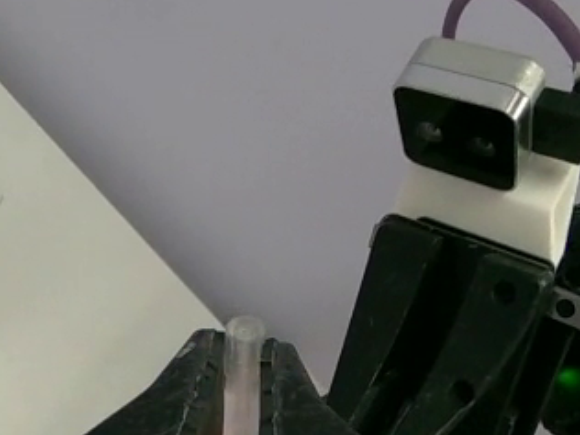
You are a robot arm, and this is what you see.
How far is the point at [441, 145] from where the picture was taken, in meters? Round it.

approximately 0.24 m

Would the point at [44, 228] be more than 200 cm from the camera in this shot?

nope

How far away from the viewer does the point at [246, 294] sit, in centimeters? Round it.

approximately 84 cm

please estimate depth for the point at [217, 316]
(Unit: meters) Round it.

approximately 0.86 m

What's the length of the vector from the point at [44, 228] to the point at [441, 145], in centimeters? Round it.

approximately 54 cm

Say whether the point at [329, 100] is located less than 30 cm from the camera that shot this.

nope

